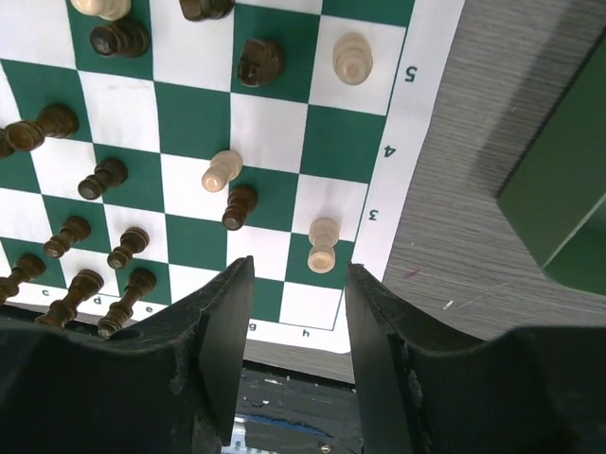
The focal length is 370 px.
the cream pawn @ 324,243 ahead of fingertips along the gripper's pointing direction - 33 millimeters
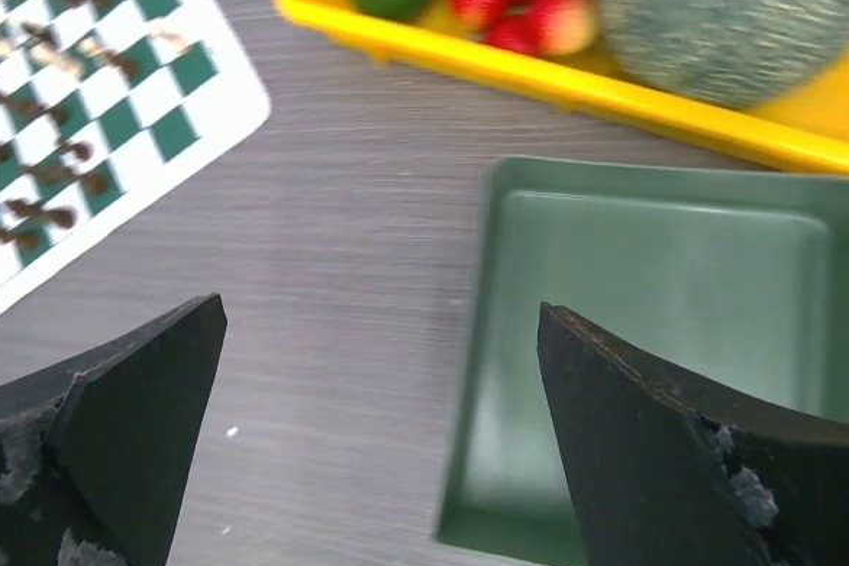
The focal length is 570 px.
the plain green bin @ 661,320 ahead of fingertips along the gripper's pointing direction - 90 millimeters
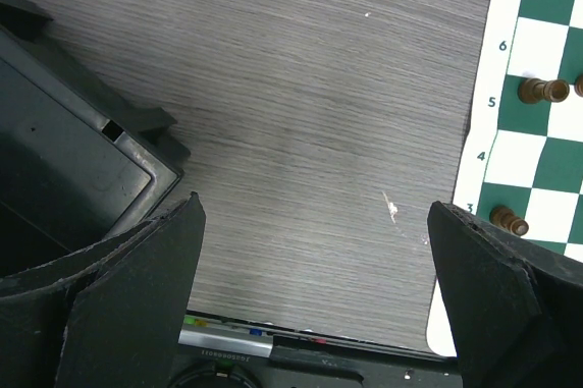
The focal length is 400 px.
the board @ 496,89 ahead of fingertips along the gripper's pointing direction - 122 millimeters
